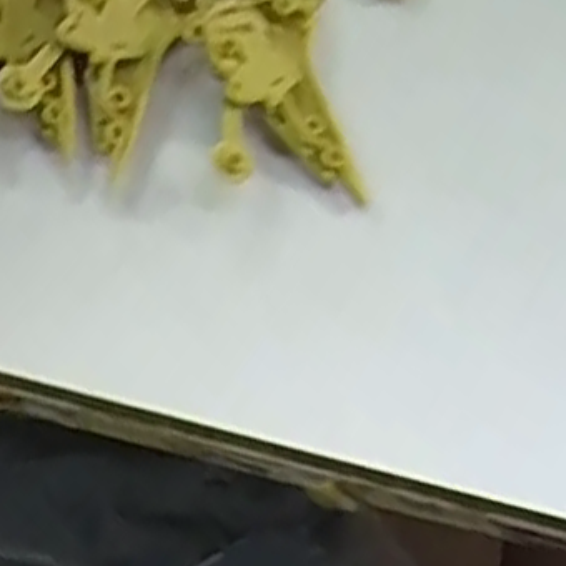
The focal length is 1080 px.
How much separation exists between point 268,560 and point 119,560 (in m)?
0.06

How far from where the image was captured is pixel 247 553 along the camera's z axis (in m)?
0.39

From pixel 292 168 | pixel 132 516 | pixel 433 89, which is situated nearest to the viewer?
pixel 292 168

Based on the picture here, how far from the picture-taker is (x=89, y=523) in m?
0.40

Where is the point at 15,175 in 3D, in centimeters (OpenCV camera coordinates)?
(-8.3, -3.3, 33.2)

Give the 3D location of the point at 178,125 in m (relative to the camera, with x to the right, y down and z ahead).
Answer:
(-0.033, -0.050, 0.340)

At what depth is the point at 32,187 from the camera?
329 mm

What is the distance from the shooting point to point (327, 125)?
332 mm

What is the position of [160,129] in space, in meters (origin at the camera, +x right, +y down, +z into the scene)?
(-0.039, -0.049, 0.339)

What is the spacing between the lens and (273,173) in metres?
0.33

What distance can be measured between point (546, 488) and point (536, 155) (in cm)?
14.4

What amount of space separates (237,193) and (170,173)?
23mm

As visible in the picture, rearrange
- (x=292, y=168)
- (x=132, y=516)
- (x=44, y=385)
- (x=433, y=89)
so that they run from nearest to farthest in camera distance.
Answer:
(x=44, y=385) < (x=292, y=168) < (x=132, y=516) < (x=433, y=89)

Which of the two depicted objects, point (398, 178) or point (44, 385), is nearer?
point (44, 385)

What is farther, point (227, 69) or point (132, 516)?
point (132, 516)

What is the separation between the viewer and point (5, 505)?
1.297 ft

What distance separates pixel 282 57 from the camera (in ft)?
1.12

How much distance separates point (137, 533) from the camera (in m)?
0.39

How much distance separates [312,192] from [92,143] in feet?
0.23

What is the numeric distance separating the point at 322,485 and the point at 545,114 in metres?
0.19

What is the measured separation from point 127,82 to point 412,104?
0.512 feet

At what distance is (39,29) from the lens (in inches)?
13.32

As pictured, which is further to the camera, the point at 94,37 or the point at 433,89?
the point at 433,89
